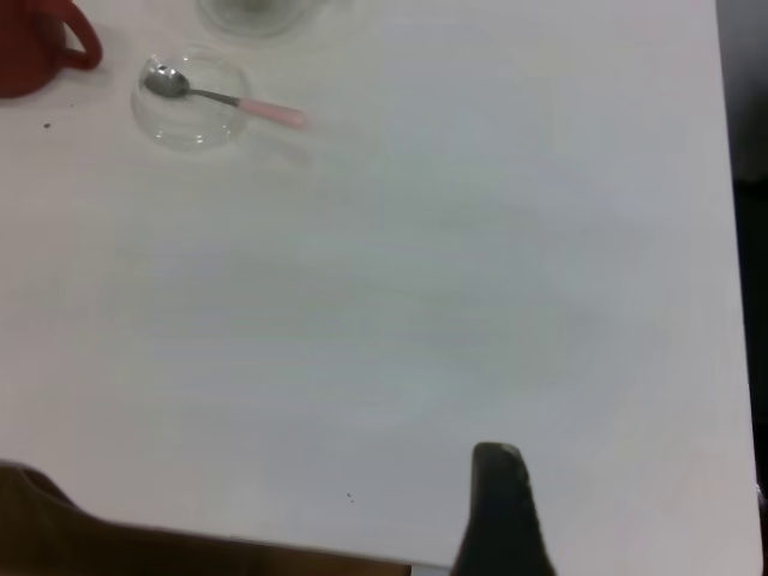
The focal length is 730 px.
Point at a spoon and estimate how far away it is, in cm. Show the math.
Position in the image: (163, 81)
Edge pixels: (146, 75), (300, 127)
Span in pixels = √((300 − 146)² + (127 − 75)²) = 163 px
True span ≈ 12.2 cm
Distance = focal length × true span / span in pixels = 730 × 12.2 / 163 = 54.6 cm
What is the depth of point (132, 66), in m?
0.562
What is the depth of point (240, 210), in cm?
51.7
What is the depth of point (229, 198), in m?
0.521
